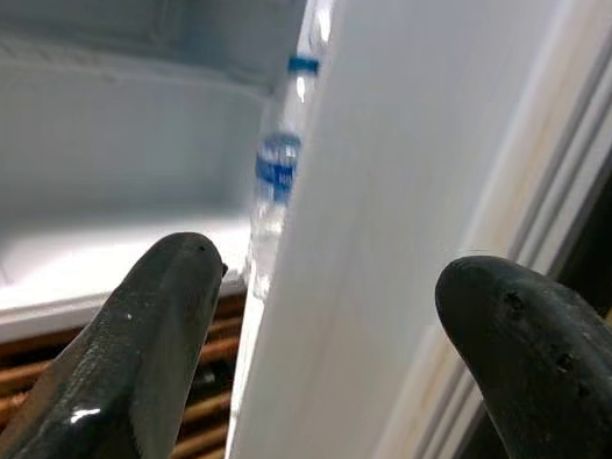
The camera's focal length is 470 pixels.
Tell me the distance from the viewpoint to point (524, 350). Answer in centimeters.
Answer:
Somewhere near 7 cm.
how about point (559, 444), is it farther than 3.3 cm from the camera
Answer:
Yes
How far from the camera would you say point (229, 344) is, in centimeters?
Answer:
Maybe 47 cm.
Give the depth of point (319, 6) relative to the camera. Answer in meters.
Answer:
Close to 0.37 m.
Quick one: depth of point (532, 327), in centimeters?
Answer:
7 cm.
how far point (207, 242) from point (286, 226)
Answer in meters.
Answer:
Approximately 0.08 m.
